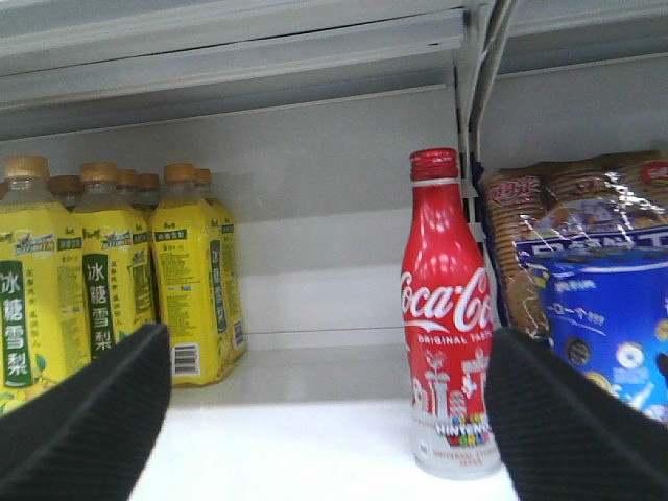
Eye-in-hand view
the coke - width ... 4.9 cm
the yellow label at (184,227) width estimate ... 6.1 cm
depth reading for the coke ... 28.6 cm
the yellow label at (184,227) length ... 17.3 cm
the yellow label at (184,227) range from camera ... 48.4 cm
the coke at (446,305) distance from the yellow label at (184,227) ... 28.8 cm
